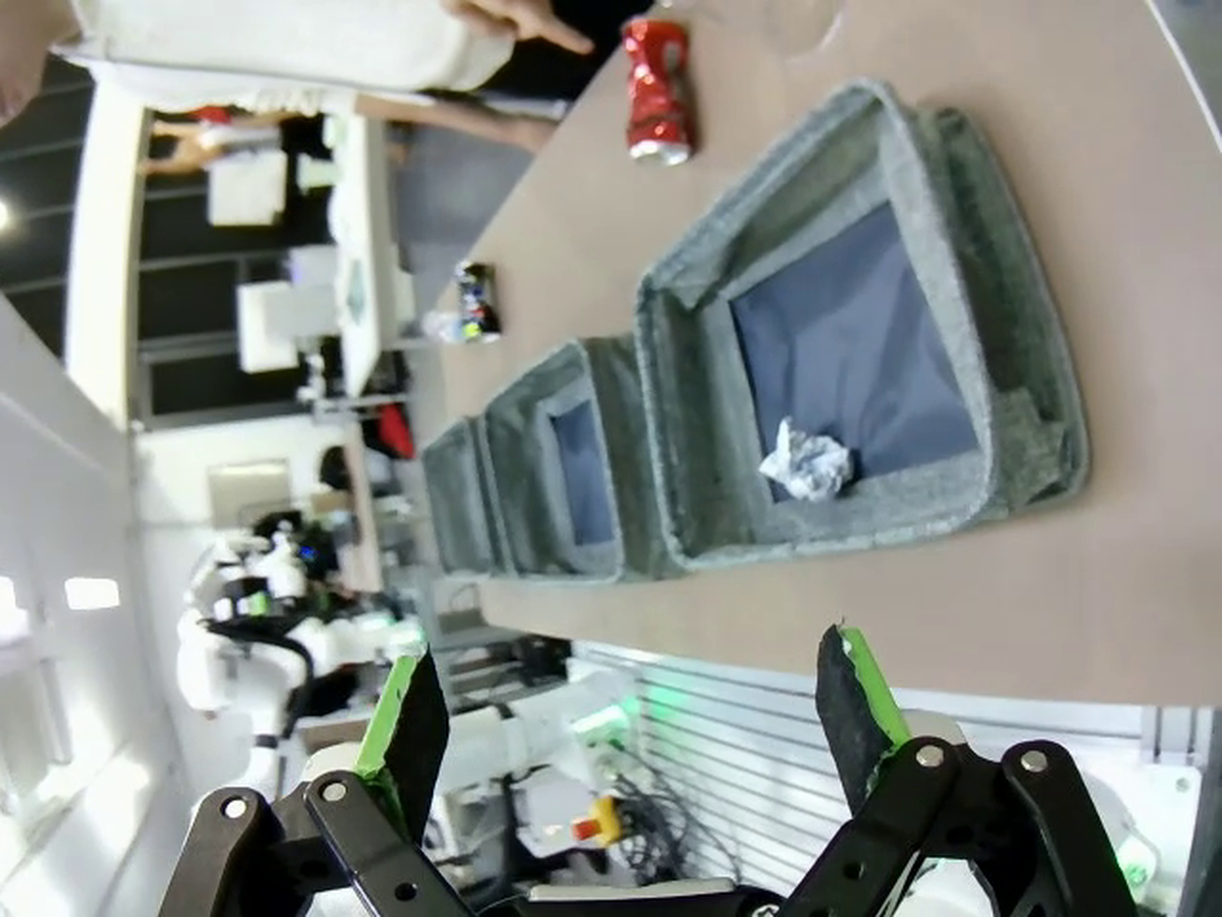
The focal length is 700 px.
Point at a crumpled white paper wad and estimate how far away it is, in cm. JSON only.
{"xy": [808, 463], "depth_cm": 44.4}
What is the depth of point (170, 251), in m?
5.397
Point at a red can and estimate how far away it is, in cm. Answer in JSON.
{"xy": [659, 86], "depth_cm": 50.6}
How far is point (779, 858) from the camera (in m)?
0.772
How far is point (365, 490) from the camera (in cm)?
236.3
